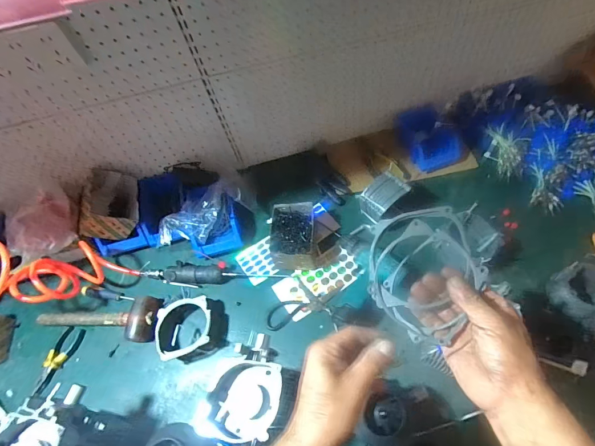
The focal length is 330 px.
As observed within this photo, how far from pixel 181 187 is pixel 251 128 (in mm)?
246

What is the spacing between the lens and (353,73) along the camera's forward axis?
821mm

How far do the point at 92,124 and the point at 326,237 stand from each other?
0.601 metres

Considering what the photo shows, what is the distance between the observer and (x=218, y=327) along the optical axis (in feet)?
2.580

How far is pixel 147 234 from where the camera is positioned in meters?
0.885

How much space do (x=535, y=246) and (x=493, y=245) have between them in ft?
0.480

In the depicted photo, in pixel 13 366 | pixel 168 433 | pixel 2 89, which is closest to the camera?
pixel 168 433

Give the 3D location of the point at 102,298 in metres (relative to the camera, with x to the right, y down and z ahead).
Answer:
(-0.470, 0.184, 0.857)

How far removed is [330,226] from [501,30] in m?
0.661

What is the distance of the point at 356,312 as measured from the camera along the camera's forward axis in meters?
0.696

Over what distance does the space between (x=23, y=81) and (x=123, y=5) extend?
0.843ft

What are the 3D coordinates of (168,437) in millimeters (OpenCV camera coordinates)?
(-214, 361, 584)

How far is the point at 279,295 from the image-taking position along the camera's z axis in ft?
2.632

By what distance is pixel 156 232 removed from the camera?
87.9 centimetres

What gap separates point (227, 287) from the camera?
826 millimetres

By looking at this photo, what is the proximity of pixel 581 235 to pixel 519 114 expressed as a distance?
35.8 cm

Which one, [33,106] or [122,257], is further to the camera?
[122,257]

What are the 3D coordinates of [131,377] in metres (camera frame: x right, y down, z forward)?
(-0.372, 0.349, 0.791)

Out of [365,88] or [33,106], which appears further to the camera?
[365,88]

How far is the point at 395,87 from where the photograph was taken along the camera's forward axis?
0.884 meters

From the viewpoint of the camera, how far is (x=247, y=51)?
0.723 metres

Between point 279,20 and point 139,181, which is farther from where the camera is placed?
point 139,181

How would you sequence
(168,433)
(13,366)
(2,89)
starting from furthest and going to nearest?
(13,366) > (2,89) > (168,433)
